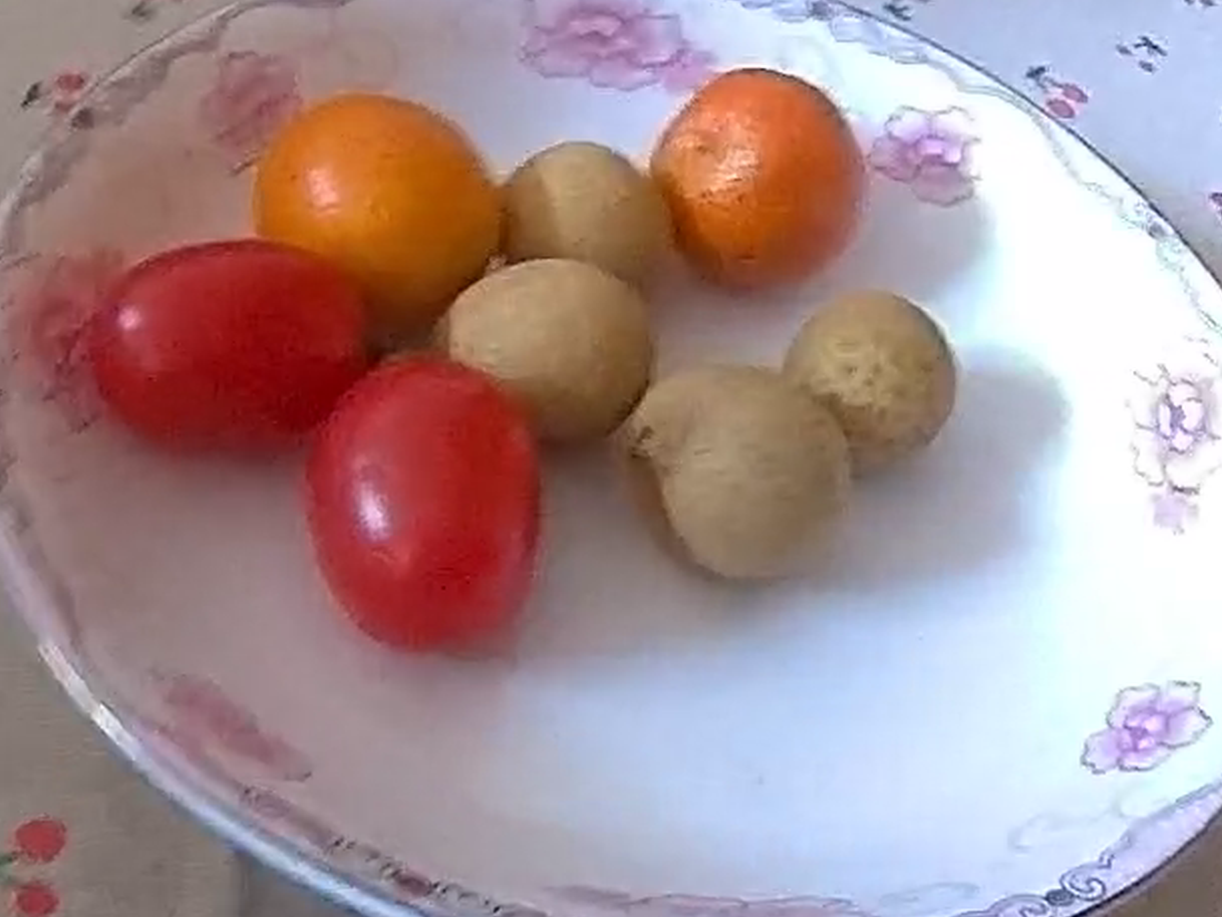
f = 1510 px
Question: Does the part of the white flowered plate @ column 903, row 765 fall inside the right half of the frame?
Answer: Yes

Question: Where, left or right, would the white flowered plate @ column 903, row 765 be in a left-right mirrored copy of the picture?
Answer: Left

